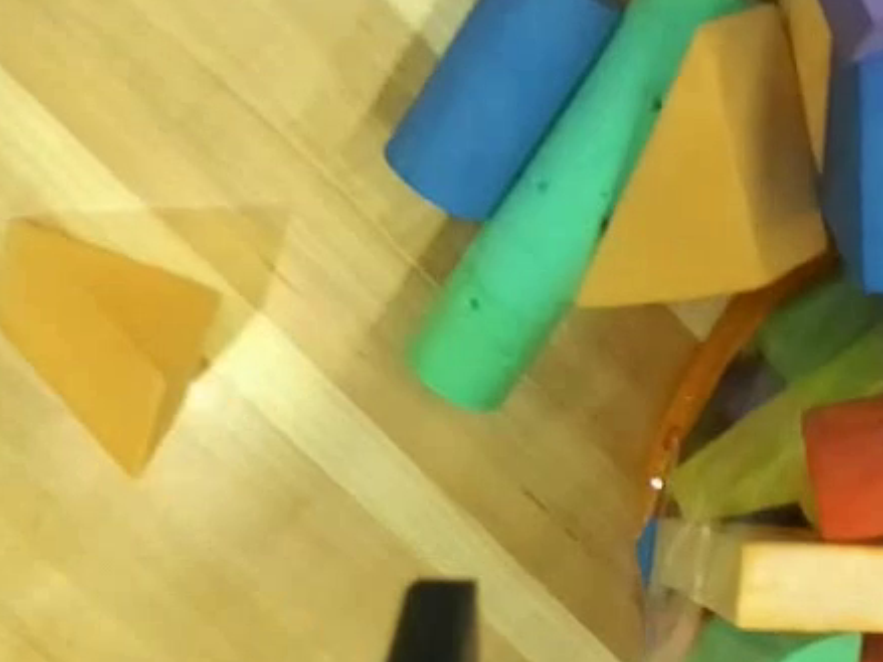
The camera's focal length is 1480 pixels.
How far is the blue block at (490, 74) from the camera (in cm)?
42.8
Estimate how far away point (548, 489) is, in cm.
52.5
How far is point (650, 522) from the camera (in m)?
0.49
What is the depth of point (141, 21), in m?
0.45
